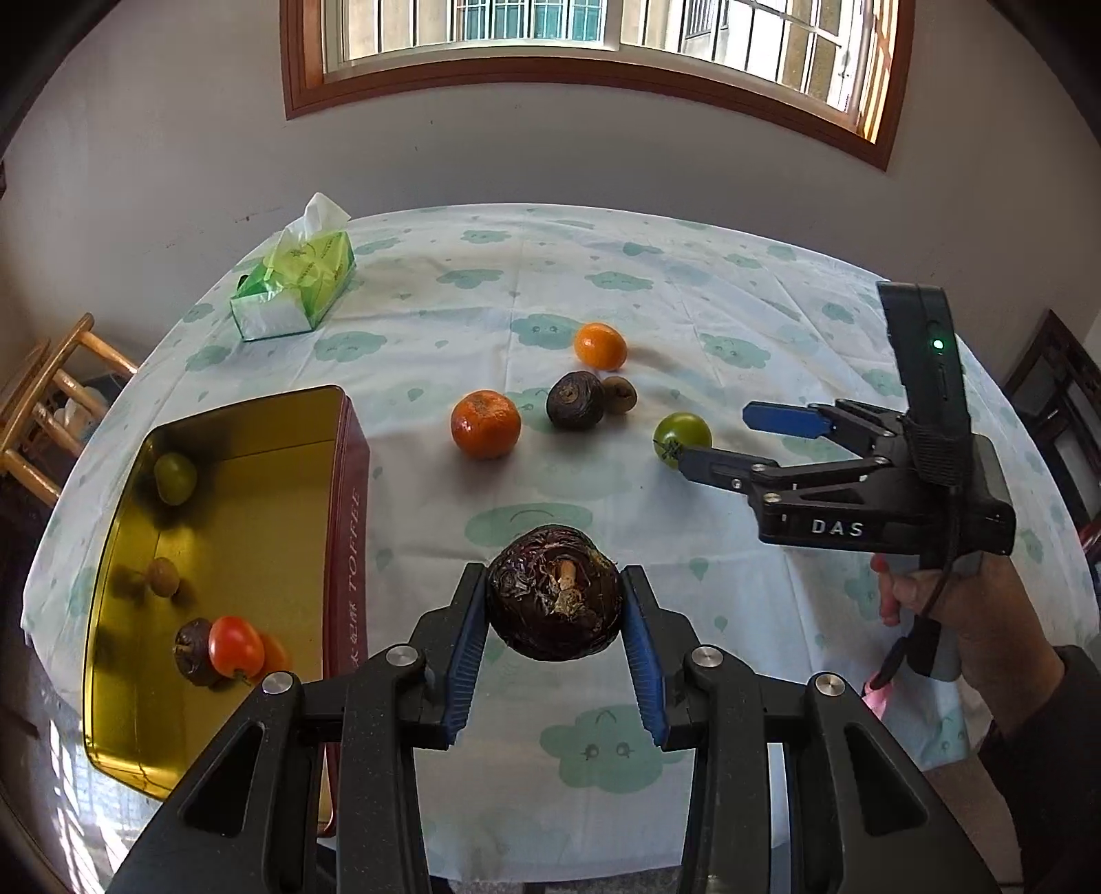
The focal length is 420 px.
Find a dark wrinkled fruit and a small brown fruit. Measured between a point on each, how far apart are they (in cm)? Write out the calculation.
Dark wrinkled fruit: at (554, 592), depth ≈ 10.1 cm
Small brown fruit: at (620, 394), depth ≈ 27.5 cm
Difference in the image plane ≈ 9.0 cm
Depth difference = 27.5 - 10.1 = 17.4 cm
Distance = √(difference in the image plane² + depth difference²) = √(9.0² + 17.4²) = 19.6 cm
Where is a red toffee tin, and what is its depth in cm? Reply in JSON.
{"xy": [348, 523], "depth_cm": 19.3}
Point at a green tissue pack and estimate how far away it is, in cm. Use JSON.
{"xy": [296, 289], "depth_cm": 31.4}
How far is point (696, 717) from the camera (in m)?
0.063
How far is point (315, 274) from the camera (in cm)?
33.4
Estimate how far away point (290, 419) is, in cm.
23.6
